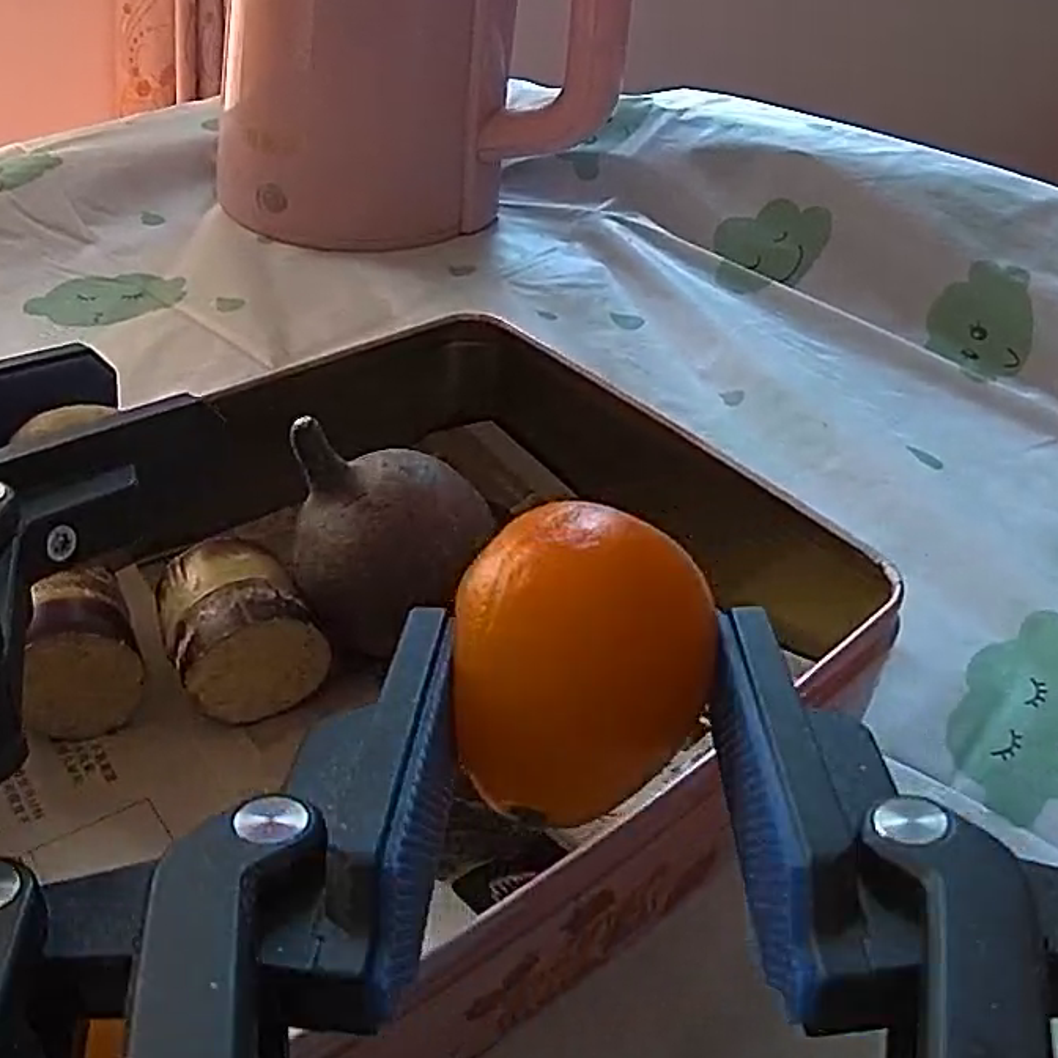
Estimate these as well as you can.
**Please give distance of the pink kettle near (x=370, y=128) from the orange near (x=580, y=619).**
roughly 0.324 metres

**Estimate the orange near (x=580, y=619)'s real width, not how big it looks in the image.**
It's about 0.031 metres across.

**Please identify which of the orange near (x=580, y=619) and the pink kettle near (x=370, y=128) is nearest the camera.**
The orange is closer.

